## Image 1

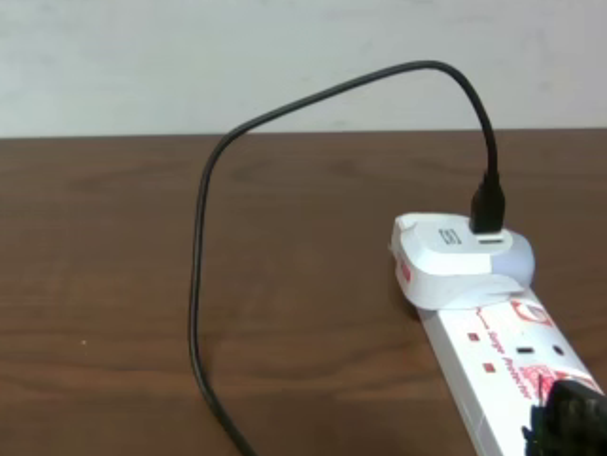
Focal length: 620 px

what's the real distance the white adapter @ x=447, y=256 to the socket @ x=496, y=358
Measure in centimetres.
5.9 cm
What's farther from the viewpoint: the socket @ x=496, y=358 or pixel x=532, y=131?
pixel x=532, y=131
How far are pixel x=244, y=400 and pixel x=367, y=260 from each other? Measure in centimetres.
14.8 cm
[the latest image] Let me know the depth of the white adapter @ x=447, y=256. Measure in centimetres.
34.4 cm
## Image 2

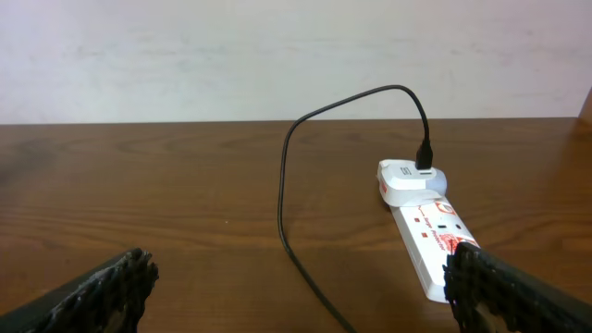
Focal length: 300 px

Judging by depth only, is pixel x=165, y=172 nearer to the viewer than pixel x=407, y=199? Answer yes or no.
no
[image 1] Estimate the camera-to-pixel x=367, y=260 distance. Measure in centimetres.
42.4 cm
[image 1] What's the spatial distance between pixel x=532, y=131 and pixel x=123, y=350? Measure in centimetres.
45.0 cm
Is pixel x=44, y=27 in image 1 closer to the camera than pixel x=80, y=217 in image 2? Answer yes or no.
no
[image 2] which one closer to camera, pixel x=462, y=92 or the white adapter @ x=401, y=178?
the white adapter @ x=401, y=178
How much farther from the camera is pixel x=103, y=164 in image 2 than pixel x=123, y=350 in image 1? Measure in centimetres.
14.9 cm
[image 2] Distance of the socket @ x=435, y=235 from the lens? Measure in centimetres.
29.2 cm
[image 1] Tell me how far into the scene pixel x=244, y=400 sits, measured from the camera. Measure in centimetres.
31.3 cm
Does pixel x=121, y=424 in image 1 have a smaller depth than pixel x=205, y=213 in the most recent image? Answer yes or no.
yes
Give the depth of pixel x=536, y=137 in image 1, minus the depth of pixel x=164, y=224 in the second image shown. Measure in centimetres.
24.4 cm
